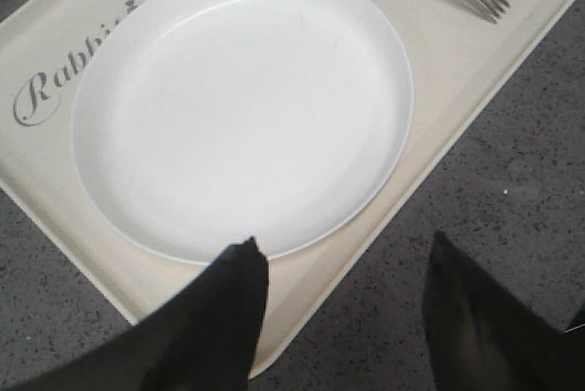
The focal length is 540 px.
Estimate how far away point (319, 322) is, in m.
0.258
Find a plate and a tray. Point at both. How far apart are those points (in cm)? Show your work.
Plate: pixel (244, 106), depth ≈ 31.0 cm
Tray: pixel (462, 55), depth ≈ 31.3 cm
Gap across the image ≈ 12.9 cm
Depth gap = 31.3 - 31.0 = 0.3 cm
Total distance = sqrt(gap across the image^2 + depth gap^2) = sqrt(12.9^2 + 0.3^2) = 12.9 cm
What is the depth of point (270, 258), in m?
0.260
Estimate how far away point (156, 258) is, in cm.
27.7
